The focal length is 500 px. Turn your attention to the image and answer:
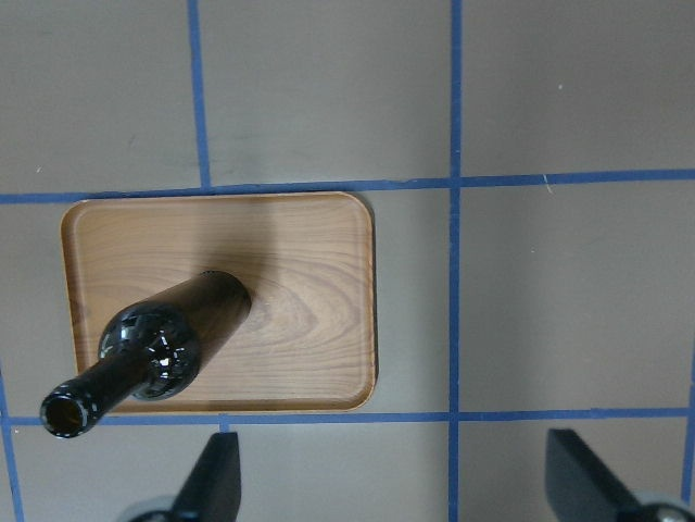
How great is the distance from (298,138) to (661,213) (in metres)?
0.354

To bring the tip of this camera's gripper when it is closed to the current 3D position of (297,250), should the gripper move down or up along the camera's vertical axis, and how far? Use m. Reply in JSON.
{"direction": "up", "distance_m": 0.068}

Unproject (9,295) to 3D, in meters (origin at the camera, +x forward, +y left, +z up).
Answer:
(0.519, 0.356, -0.036)

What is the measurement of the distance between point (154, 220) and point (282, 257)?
0.132 m

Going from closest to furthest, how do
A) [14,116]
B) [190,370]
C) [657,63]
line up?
[190,370] → [657,63] → [14,116]

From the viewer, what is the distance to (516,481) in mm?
529

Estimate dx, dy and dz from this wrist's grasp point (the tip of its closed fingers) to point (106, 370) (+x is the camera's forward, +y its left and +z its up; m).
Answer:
(0.137, 0.157, -0.007)

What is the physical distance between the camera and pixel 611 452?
0.519 metres

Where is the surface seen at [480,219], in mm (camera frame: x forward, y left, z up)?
(485, -124, 40)

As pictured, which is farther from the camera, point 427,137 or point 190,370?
point 427,137

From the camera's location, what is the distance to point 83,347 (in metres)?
0.521

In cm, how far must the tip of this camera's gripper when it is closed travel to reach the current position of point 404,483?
41.8

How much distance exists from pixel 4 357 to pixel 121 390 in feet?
1.082

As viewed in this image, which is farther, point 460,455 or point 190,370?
point 460,455

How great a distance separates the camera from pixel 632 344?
499mm

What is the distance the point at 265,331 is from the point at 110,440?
215 mm

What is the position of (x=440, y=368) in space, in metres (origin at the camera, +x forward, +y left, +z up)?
(0.512, -0.090, -0.110)

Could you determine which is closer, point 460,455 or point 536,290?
point 536,290

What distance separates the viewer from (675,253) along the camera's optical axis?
0.482 m

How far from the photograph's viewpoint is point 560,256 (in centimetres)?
48.8

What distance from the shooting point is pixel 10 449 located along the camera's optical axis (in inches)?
21.64

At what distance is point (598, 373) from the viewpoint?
1.658 feet

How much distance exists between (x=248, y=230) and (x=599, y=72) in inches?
14.18

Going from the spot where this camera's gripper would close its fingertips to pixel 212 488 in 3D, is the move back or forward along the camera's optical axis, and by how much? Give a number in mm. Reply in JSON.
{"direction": "back", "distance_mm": 41}

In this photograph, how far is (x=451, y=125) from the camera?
1.547 ft

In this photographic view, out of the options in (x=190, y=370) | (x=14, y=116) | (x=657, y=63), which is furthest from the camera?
(x=14, y=116)

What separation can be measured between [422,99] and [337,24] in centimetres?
10.4
